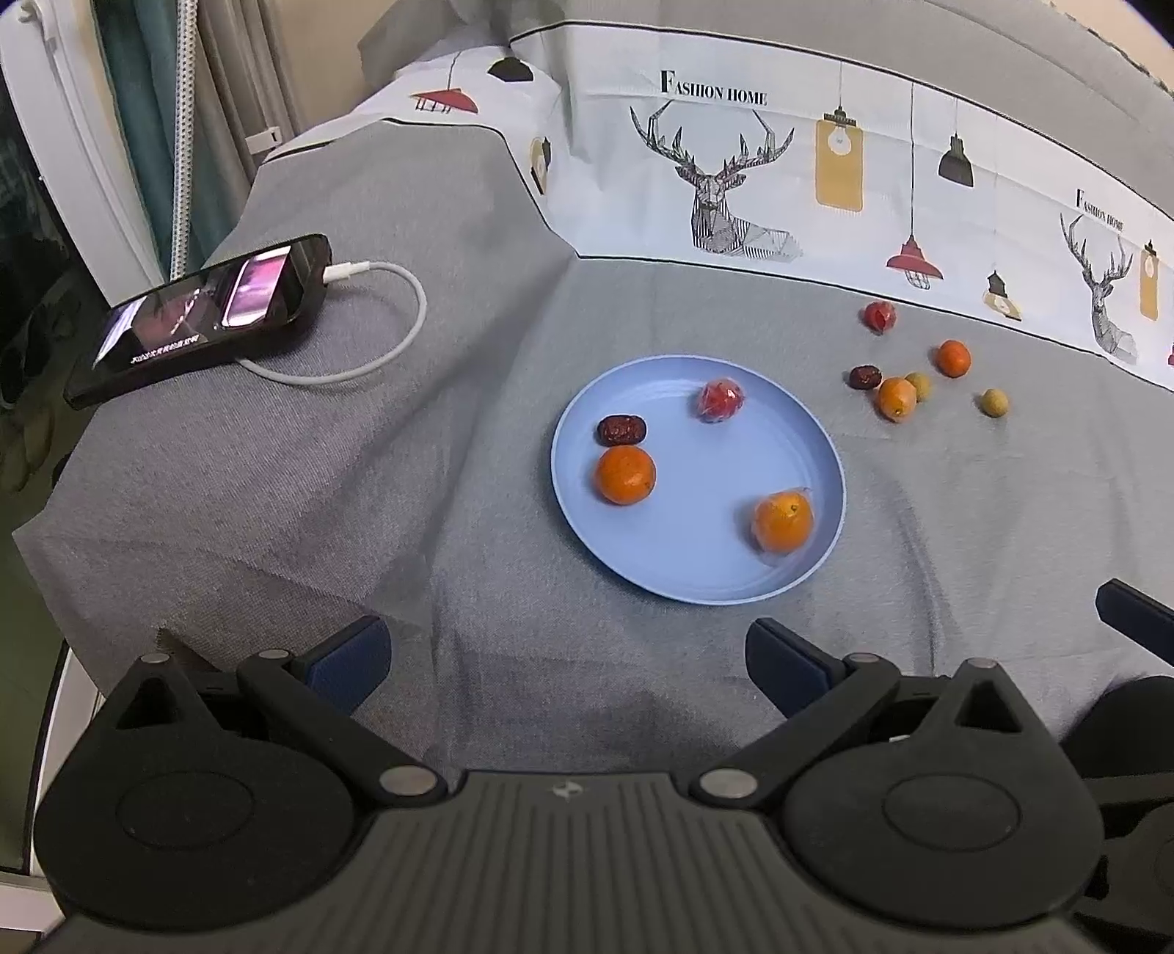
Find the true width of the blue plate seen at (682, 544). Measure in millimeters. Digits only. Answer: 199
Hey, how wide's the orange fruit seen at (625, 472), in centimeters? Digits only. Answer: 3.8
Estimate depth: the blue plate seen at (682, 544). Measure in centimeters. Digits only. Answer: 33.8
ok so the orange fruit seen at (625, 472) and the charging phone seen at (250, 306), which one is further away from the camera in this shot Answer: orange fruit
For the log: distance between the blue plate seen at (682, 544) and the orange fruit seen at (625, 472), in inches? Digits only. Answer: 2.3
